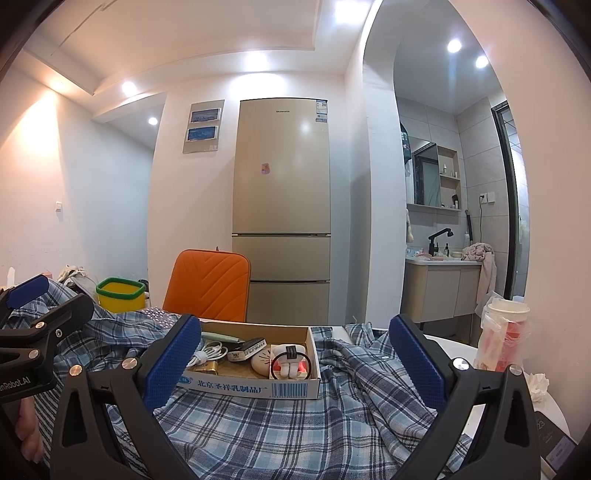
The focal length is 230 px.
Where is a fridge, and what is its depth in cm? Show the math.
Location: (282, 170)
Edges: (233, 211), (330, 211)
Size in pixels = 330 - 233 = 97 px
True size ≈ 51.1 cm
Depth = focal length * true size / size in pixels = 230 * 51.1 / 97 = 121.2 cm
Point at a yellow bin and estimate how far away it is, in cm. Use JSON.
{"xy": [120, 295], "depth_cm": 42.0}
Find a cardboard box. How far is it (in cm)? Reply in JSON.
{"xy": [236, 379], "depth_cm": 26.4}
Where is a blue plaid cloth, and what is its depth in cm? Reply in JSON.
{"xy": [368, 419], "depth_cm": 21.8}
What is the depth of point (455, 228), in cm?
168.9
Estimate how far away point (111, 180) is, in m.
2.233
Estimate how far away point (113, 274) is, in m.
2.405
